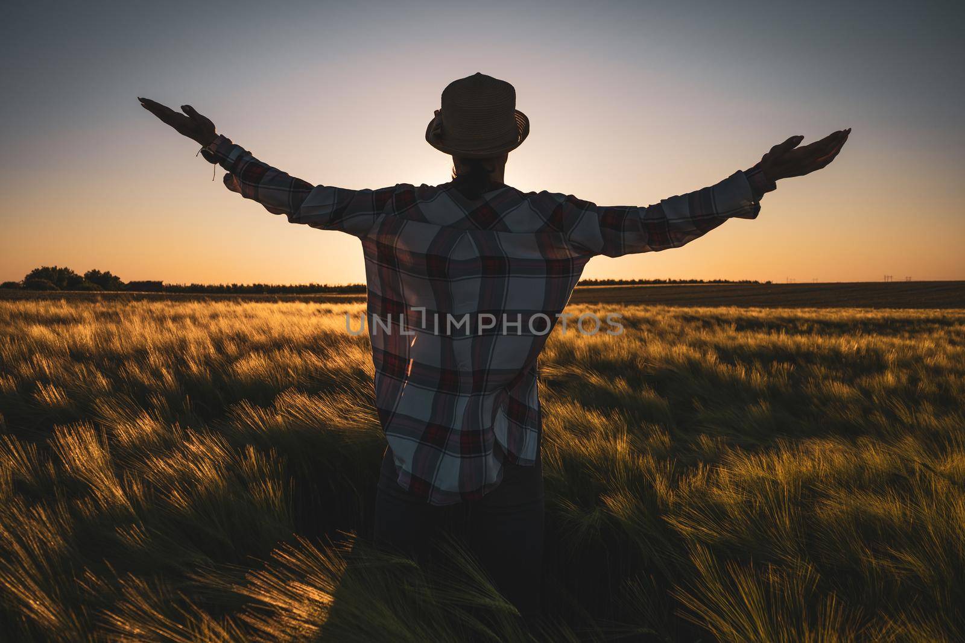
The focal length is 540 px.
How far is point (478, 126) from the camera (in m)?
1.31
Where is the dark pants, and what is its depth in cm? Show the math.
Position in the image: (485, 526)
Edges: (376, 499), (543, 546)
Apparent size = √((543 - 376)² + (546 - 499)²) = 173 px
Actual size ≈ 45.5 cm
Distance = focal length · actual size / apparent size = 540 · 45.5 / 173 = 142.0 cm
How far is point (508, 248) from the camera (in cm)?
126.8
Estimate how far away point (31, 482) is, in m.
1.88
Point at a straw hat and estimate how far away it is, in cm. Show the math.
Position in the image: (477, 119)
Edges: (426, 128), (524, 114)
Apparent size = √((524 - 426)² + (128 - 114)²) = 99 px
Actual size ≈ 24.3 cm
Distance = focal length · actual size / apparent size = 540 · 24.3 / 99 = 132.5 cm
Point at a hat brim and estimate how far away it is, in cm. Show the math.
Position in the image: (485, 151)
Edges: (430, 144), (529, 134)
Apparent size = √((529 - 430)² + (144 - 134)²) = 100 px
Actual size ≈ 25.4 cm
Distance = focal length · actual size / apparent size = 540 · 25.4 / 100 = 137.2 cm
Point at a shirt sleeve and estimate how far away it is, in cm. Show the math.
Position in the image: (666, 216)
Edges: (569, 239), (772, 189)
Apparent size = √((772 - 569)² + (239 - 189)²) = 209 px
Actual size ≈ 47.7 cm
Distance = focal length · actual size / apparent size = 540 · 47.7 / 209 = 123.2 cm
